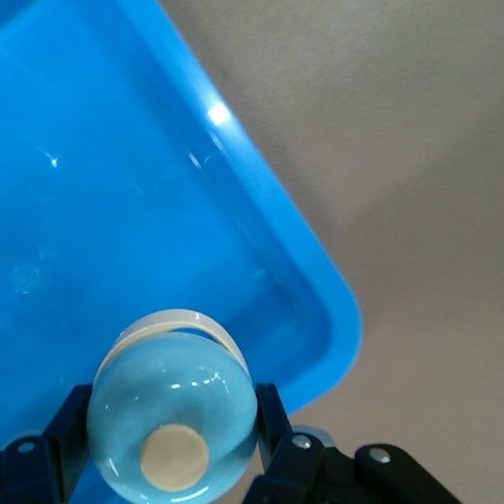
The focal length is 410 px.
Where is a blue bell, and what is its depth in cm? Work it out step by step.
Pixel: (171, 413)
Edge pixels: (88, 406), (256, 406)
Apparent size = 256 - 88 = 168 px
Actual size: about 5.2 cm
Depth = focal length * actual size / apparent size = 410 * 5.2 / 168 = 12.7 cm
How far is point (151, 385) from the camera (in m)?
0.119
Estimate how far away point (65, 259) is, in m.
0.221
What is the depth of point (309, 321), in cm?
20.9
